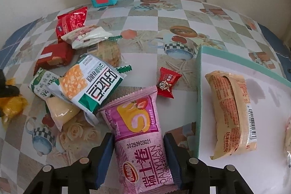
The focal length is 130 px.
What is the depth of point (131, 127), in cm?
10.6
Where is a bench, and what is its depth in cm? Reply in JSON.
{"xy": [146, 16], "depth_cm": 24.0}
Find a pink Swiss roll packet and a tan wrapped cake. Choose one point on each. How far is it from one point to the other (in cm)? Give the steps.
Pink Swiss roll packet: at (139, 140), depth ≈ 10.0 cm
Tan wrapped cake: at (232, 113), depth ≈ 10.3 cm
Offset in the image plane ≈ 9.4 cm
Depth offset = 10.3 − 10.0 = 0.3 cm
Total distance = √(offset in the image plane² + depth offset²) = √(9.4² + 0.3²) = 9.4 cm
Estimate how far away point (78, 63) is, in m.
0.123
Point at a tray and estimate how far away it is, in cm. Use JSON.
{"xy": [200, 100], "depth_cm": 12.1}
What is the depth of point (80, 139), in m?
0.139
